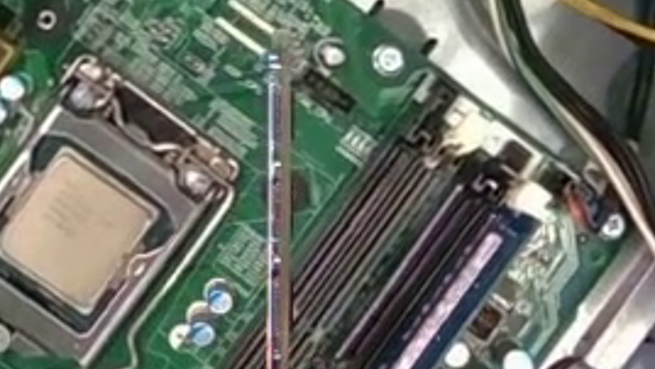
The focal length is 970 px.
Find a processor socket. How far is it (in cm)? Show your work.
Location: (113, 194)
Opposite edges: (18, 334), (167, 111)
Size in the image = √((167 − 18)² + (334 − 111)²) = 268 px
Actual size ≈ 6.8 cm
Distance from the camera = focal length × actual size / size in the image = 970 × 6.8 / 268 = 24.6 cm
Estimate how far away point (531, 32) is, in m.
0.263
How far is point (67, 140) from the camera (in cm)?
24.5
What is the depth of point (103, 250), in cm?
24.3
